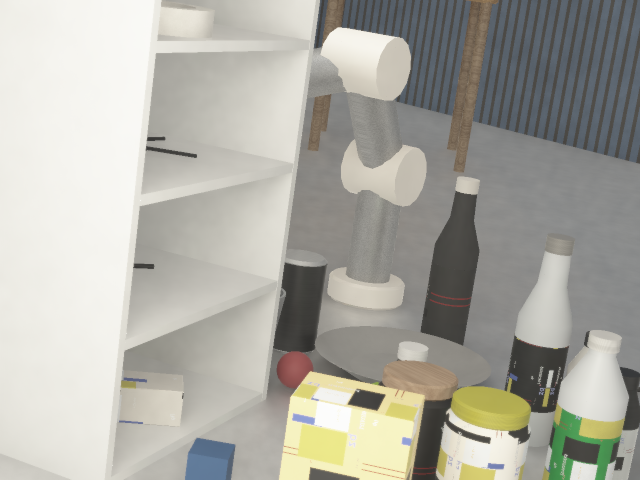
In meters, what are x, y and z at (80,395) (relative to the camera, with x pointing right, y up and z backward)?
(-0.213, -0.138, -1.065)

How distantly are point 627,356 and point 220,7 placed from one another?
0.798 metres

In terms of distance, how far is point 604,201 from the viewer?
295.1 cm

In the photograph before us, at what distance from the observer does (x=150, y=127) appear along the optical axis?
1344 millimetres

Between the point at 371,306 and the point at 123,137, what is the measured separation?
2.612ft

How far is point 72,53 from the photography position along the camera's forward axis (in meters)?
1.013

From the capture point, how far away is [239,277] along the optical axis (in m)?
1.295

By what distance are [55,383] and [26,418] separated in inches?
2.00

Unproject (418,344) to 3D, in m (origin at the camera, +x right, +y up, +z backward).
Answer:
(0.101, -0.107, -1.224)

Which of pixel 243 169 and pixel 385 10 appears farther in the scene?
pixel 385 10

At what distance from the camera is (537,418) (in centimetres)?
130.7

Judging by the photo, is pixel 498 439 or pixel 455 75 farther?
pixel 455 75

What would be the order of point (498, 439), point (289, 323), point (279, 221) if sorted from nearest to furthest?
point (498, 439)
point (279, 221)
point (289, 323)

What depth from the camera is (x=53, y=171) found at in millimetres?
1040

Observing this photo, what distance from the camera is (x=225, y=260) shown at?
1.328m

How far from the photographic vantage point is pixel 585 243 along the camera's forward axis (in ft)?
7.951

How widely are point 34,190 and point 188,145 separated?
0.269 metres
